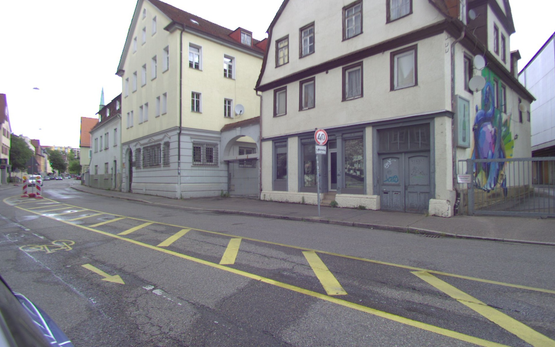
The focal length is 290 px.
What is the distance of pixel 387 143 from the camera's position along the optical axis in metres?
13.3

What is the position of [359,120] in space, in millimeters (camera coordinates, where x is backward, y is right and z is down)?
(-12882, 3571, -2240)

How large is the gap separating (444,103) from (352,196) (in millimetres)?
5030

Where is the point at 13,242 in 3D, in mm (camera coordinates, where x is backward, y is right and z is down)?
(-6867, -6275, 1583)

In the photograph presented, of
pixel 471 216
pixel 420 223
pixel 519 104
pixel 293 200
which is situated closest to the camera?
pixel 420 223

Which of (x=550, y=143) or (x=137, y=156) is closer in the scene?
(x=137, y=156)

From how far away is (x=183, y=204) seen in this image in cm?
1690

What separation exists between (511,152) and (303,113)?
11828mm

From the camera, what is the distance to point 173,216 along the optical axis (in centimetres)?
1197

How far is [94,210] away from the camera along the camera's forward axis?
45.5 ft

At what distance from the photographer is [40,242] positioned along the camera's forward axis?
6854 mm

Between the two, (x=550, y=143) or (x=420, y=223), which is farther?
(x=550, y=143)

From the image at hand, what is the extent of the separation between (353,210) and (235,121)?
12.0 metres

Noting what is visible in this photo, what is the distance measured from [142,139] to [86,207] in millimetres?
9027

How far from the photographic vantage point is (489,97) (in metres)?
14.0

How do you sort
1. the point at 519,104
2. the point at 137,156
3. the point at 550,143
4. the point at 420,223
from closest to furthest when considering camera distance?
the point at 420,223 → the point at 519,104 → the point at 137,156 → the point at 550,143

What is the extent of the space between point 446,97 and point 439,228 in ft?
15.7

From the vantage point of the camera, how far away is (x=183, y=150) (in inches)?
747

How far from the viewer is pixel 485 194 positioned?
12797 millimetres

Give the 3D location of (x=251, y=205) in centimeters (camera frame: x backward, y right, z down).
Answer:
(-1564, -140, 165)

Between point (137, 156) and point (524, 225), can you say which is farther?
point (137, 156)

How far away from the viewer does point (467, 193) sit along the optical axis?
37.2 feet

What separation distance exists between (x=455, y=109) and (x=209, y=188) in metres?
14.9
